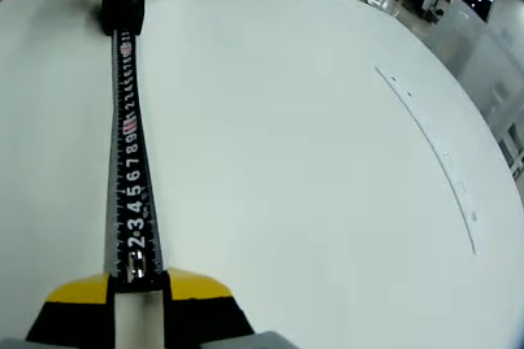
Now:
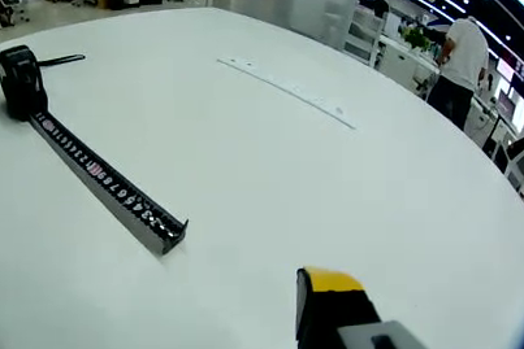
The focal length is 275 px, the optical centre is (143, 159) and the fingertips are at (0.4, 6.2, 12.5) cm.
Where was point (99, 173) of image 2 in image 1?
[130, 133]
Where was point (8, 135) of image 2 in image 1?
[84, 46]
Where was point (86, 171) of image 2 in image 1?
[119, 124]
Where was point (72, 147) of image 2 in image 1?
[128, 85]
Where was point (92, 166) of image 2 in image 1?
[130, 121]
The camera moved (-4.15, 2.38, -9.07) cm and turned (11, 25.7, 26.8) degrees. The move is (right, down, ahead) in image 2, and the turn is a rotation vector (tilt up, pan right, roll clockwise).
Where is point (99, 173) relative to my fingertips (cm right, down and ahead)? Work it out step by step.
Same point in image 1: (130, 133)
Lens distortion: small
Corrected for the turn = (130, 133) rotated by (-11, -25.7, -26.8) degrees = (-1, 227)
Shift in x = -1 - 99 = -100 px
Pixels from centre = -1 - 143 = -144 px
Depth = (focal length * move right - pixels from centre * move ahead) / shift = (275 * (-4.15) - (-144) * (-9.07)) / (-100) = (-1141.25 - 1306.08) / (-100) = -2447.33 / (-100) = 24.5 cm
Right of the camera = (x - centre x) * depth / focal length = (99 - 143) * 24.5 / 275 = -3.9 cm
Down from the camera = (y - centre y) * depth / focal length = (173 - 159) * 24.5 / 275 = 1.2 cm
From the fingertips = (right, down, depth) - fingertips = (-3.9, 1.2, 24.5) - (0.4, 6.2, 12.5) = (-4.3, -5.0, 12.0) cm
Would the fingertips close on that exact spot? no
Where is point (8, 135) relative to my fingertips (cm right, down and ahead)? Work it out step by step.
Same point in image 1: (84, 46)
Lens distortion: noticeable, but triangulation still works here
Corrected for the turn = (84, 46) rotated by (-11, -25.7, -26.8) degrees = (-105, 160)
Shift in x = -105 - 8 = -113 px
Pixels from centre = -105 - 143 = -248 px
Depth = (focal length * move right - pixels from centre * move ahead) / shift = (275 * (-4.15) - (-248) * (-9.07)) / (-113) = (-1141.25 - 2249.36) / (-113) = -3390.61 / (-113) = 30.0 cm
Right of the camera ~ -16.1 cm
Down from the camera ~ -2.9 cm
From the fingertips = (right, down, depth) - fingertips = (-16.1, -2.9, 30.0) - (0.4, 6.2, 12.5) = (-16.5, -9.1, 17.5) cm
Would the fingertips close on that exact spot? no
